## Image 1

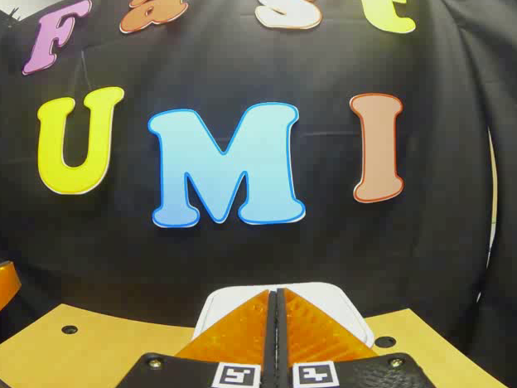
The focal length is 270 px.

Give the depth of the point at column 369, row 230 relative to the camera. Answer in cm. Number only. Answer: 62.3
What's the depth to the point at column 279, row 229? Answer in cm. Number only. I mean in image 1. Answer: 60.7
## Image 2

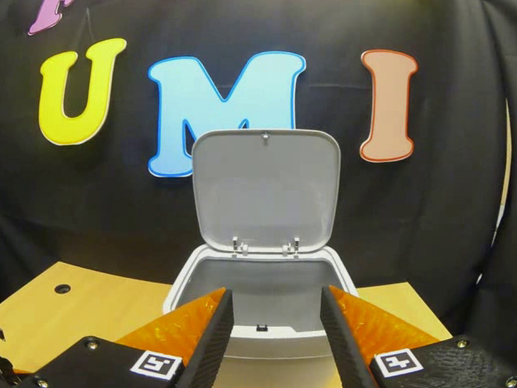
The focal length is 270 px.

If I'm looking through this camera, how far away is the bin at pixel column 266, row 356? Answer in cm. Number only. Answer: 22.4
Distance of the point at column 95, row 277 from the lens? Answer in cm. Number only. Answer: 66.8
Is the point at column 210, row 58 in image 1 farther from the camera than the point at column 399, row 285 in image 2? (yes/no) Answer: No.
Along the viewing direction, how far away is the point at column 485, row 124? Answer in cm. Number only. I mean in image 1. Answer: 50.1
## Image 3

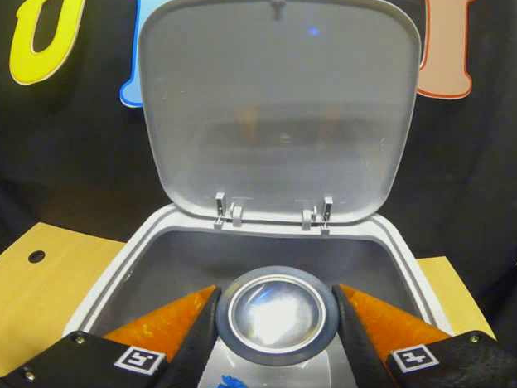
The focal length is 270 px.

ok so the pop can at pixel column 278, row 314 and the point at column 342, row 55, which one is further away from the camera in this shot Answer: point at column 342, row 55
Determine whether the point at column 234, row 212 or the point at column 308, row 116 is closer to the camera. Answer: point at column 308, row 116
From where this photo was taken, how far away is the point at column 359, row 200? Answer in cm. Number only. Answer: 20.3
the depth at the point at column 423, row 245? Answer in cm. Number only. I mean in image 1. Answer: 63.0
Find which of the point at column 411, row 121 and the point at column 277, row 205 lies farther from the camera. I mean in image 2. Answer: point at column 411, row 121
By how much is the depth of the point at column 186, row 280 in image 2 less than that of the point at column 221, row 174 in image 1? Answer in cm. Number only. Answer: 26.1
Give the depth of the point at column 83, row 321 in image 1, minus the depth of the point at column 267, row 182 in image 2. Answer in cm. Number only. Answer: 24.5
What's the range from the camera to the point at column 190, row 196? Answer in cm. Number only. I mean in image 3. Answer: 22.7
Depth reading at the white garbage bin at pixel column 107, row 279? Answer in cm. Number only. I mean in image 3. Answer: 14.8
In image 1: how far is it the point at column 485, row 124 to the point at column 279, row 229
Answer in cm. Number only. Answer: 65.5
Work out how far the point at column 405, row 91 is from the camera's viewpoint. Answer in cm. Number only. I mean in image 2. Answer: 50.7
